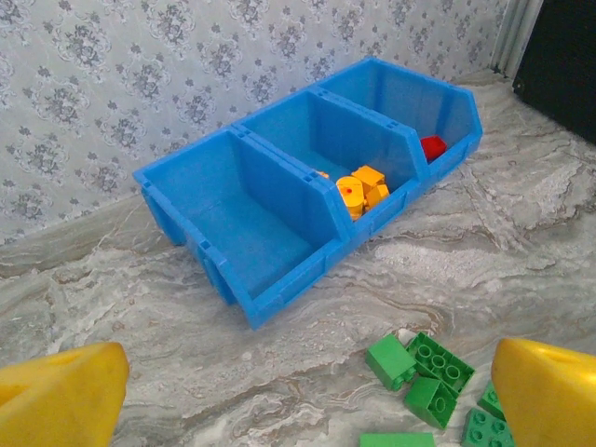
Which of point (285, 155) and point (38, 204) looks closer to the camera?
point (285, 155)

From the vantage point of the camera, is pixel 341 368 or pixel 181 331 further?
pixel 181 331

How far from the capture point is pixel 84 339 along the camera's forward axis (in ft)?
1.412

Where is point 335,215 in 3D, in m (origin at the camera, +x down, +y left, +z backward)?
(-0.010, -0.038, -0.422)

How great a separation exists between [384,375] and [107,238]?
432 mm

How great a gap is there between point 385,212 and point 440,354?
0.181m

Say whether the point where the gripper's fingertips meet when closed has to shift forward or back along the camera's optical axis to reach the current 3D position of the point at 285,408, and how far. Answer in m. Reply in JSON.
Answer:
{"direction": "forward", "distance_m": 0.272}

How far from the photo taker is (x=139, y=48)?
496mm

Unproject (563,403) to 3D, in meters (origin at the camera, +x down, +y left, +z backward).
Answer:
(0.034, -0.049, -0.068)

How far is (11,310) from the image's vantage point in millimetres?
464

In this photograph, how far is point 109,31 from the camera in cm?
46.8

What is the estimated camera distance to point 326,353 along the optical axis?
0.401m

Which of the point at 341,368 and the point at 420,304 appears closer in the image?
the point at 341,368

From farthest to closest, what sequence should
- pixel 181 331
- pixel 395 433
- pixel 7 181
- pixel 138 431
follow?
pixel 7 181 > pixel 181 331 > pixel 138 431 > pixel 395 433

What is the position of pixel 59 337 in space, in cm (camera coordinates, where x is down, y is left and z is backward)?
(13.6, 29.3, -43.4)

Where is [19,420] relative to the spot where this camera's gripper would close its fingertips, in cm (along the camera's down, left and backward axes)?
(-0.2, 4.9, 3.2)

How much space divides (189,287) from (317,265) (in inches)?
6.85

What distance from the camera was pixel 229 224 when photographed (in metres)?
0.537

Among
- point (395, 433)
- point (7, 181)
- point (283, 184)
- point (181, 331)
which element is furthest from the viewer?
point (7, 181)

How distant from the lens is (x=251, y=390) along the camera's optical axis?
0.379m

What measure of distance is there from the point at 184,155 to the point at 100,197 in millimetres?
213

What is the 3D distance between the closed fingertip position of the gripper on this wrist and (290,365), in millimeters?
324

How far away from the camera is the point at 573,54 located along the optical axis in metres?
0.594

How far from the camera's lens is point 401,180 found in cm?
52.2

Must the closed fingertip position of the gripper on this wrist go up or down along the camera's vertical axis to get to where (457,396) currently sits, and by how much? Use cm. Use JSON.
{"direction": "down", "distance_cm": 12.8}

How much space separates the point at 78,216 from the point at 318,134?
41.9cm

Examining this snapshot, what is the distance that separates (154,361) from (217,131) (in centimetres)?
30.6
